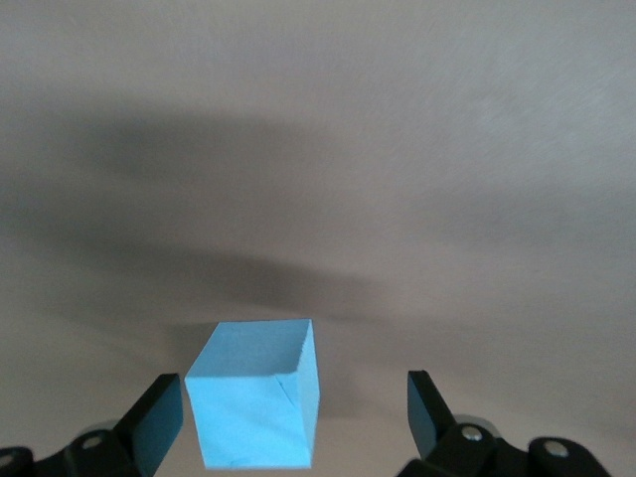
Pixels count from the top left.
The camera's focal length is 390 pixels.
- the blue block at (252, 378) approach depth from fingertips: 1.5 centimeters.
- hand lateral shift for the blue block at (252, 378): Left 2.1 centimeters.
